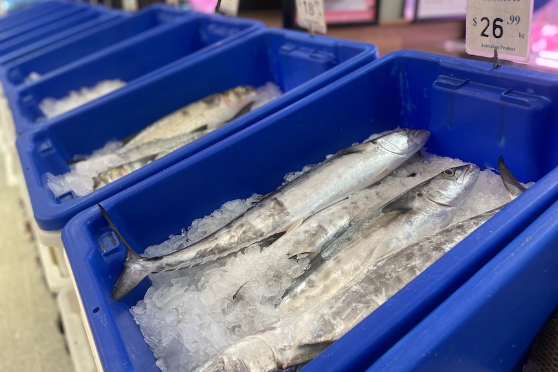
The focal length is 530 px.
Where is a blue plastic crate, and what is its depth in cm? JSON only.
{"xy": [172, 94], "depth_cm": 92.2}
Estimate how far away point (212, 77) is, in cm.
95.7
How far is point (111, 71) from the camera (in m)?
1.13
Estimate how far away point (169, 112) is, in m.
0.94
